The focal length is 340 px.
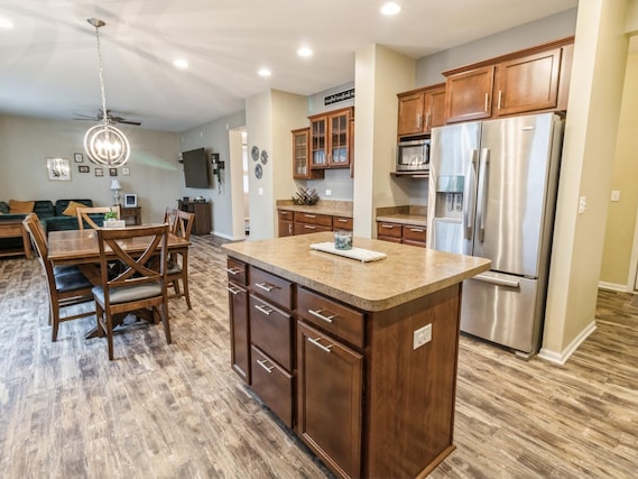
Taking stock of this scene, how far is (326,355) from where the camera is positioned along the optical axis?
1391mm

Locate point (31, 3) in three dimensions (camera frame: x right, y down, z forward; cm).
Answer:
(-221, -182, 269)

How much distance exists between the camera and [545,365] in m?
2.45

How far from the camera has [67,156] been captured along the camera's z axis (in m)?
7.84

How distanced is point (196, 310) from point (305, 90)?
143 inches

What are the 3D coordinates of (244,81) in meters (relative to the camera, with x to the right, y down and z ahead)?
(-1.02, -2.20, 4.80)

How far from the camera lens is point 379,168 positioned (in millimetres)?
3791

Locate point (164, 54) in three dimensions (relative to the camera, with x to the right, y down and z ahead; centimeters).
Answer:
(-168, -201, 376)

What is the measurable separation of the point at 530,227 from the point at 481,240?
14.1 inches

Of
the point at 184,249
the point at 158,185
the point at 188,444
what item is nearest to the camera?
the point at 188,444

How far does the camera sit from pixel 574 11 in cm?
278

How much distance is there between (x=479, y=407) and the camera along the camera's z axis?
6.54ft

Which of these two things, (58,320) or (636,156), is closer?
(58,320)

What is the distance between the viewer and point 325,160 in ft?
15.8

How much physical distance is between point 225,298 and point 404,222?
209cm

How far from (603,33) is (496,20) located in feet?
3.37

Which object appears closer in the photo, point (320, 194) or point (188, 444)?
point (188, 444)

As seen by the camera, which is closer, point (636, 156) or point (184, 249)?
point (184, 249)

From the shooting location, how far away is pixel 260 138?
5578mm

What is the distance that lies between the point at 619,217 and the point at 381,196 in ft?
9.33

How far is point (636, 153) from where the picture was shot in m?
3.82

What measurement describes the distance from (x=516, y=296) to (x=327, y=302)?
6.11 ft

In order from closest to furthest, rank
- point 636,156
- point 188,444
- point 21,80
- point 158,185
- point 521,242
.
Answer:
point 188,444 < point 521,242 < point 636,156 < point 21,80 < point 158,185
